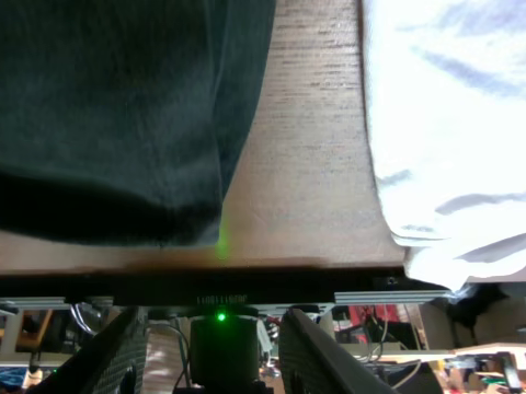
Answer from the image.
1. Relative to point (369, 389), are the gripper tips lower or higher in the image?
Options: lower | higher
higher
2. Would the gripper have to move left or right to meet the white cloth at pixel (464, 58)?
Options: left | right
right
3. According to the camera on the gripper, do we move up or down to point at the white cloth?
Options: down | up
up
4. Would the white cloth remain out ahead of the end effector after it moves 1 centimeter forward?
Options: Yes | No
Yes
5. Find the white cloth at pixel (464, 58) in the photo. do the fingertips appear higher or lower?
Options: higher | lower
lower
